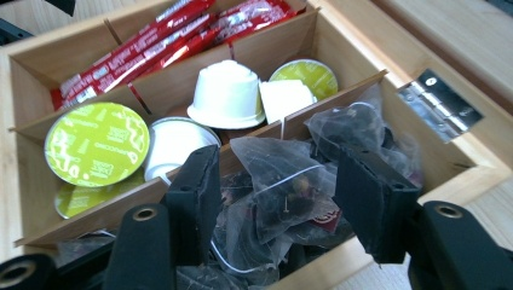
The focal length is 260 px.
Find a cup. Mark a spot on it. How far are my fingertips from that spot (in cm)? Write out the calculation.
Where the fingertips would meet: at (276, 160), depth ≈ 11.2 cm
Cup: at (178, 135), depth ≈ 16.0 cm
Ahead = object depth − fingertip depth = 16.0 − 11.2 = 4.8 cm
Right of the fingertips ≈ -5.6 cm
Down from the fingertips ≈ -1.2 cm
Distance = √(ahead² + right² + down²) = √(4.8² + (-5.6)² + (-1.2)²) = 7.5 cm
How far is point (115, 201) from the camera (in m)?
0.127
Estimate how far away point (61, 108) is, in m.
0.201
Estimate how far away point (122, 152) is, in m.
0.148
